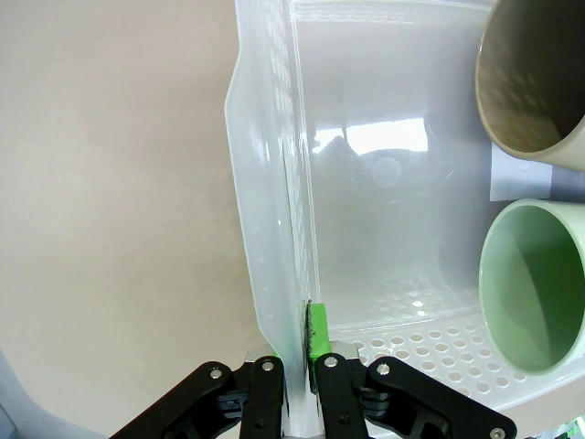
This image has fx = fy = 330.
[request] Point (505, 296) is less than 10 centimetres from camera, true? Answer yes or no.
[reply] no
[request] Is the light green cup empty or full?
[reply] It looks empty.
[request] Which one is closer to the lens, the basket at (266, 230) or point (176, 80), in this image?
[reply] the basket at (266, 230)
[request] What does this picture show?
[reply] A black gripper with green on its fingertip grips the edge of a translucent plastic basket, with a beige cup and a light green cup at the right side of the view.
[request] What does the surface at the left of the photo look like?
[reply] It is a plain, smooth, pale beige surface.
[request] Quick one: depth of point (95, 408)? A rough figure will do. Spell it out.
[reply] twenty-eight centimetres
